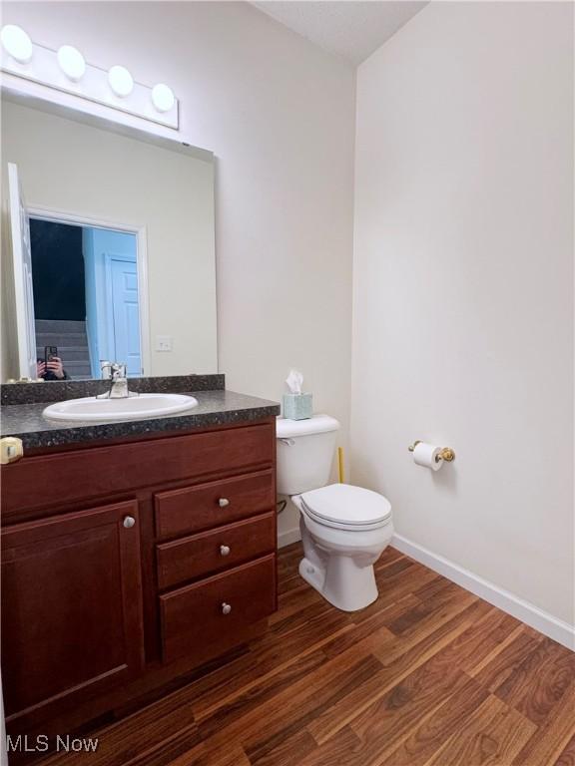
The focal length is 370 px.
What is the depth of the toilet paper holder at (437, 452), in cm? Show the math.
Edge pixels: (408, 447), (455, 457)
Physical size ≈ 22.3 cm
Apparent size = √((455 - 408)² + (457 - 447)²) = 48 px
Depth = focal length × physical size / apparent size = 370 × 22.3 / 48 = 171.9 cm
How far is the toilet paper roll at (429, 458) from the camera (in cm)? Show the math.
Edge pixels: (412, 450), (443, 462)
Physical size ≈ 15.7 cm
Apparent size = √((443 - 412)² + (462 - 450)²) = 33 px
Depth = focal length × physical size / apparent size = 370 × 15.7 / 33 = 176.0 cm
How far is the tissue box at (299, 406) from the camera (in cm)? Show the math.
Edge pixels: (282, 408), (313, 408)
Physical size ≈ 15.2 cm
Apparent size = 313 - 282 = 31 px
Depth = focal length × physical size / apparent size = 370 × 15.2 / 31 = 181.4 cm
